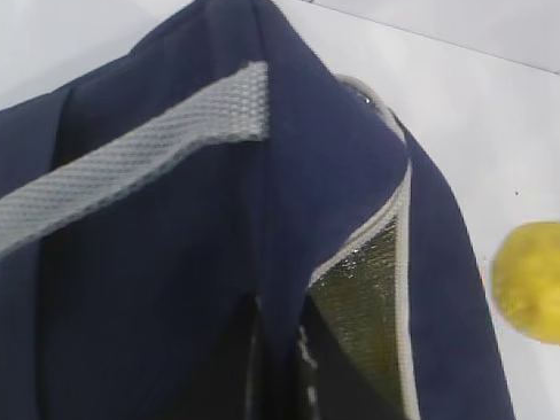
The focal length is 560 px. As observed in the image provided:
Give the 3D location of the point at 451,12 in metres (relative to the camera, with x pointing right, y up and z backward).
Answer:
(0.173, 0.200, -0.571)

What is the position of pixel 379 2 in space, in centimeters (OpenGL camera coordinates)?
(9.5, 19.9, -53.8)

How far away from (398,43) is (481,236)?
211mm

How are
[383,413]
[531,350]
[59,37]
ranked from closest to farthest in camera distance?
[383,413] < [59,37] < [531,350]

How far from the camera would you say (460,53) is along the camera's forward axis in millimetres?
638

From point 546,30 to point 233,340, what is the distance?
2.160 feet

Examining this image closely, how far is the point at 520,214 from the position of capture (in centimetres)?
60.0

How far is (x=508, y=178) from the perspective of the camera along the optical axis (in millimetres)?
609

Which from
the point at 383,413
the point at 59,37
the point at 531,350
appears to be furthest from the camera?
the point at 531,350

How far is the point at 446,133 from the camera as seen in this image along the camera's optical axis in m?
0.57

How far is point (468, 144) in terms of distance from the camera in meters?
0.59

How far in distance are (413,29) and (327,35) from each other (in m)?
0.12

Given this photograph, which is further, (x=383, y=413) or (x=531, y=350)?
(x=531, y=350)

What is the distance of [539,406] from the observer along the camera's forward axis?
520 millimetres

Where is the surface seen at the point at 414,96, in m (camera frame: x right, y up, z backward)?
(0.134, 0.113, -0.564)

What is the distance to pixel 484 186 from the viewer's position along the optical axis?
58.1 centimetres

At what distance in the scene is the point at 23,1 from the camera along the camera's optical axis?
36.3 cm

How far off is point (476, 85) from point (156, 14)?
0.38m

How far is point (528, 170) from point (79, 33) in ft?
1.61

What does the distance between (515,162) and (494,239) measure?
0.11 m

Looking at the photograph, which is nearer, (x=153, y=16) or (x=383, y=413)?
(x=383, y=413)

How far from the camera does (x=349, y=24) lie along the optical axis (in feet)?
1.78

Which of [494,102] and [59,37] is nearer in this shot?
[59,37]
